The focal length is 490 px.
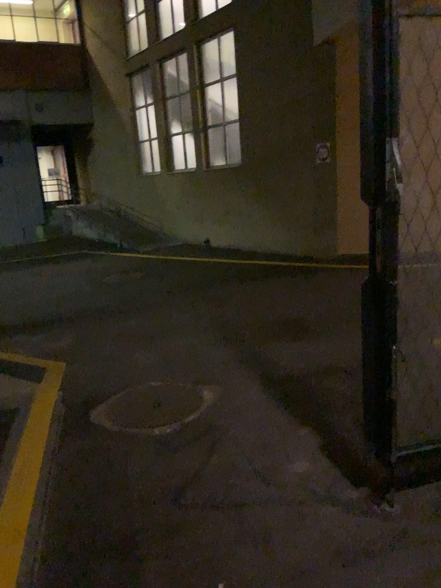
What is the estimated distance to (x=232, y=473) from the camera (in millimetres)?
2529

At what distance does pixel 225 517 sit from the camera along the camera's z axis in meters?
2.19

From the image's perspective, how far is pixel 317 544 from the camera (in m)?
1.99

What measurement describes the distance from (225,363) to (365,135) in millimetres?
2638

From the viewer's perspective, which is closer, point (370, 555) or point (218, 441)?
point (370, 555)

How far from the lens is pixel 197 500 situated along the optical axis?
2.32 metres

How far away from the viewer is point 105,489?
8.11 feet

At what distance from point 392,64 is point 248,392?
236 centimetres

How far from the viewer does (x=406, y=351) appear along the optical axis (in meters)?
2.05

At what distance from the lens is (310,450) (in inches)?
107

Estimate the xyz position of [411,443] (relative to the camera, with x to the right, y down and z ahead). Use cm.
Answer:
(85, 69, 216)

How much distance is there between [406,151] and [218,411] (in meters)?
2.06

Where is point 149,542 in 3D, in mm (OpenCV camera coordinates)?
(-298, 1079, 2072)

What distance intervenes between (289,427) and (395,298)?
1299mm

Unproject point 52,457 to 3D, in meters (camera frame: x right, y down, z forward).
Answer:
(-0.95, 0.97, 2.79)

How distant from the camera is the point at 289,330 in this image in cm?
498

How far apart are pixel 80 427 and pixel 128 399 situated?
454mm

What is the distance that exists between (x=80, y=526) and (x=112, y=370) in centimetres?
205

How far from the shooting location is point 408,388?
82.3 inches
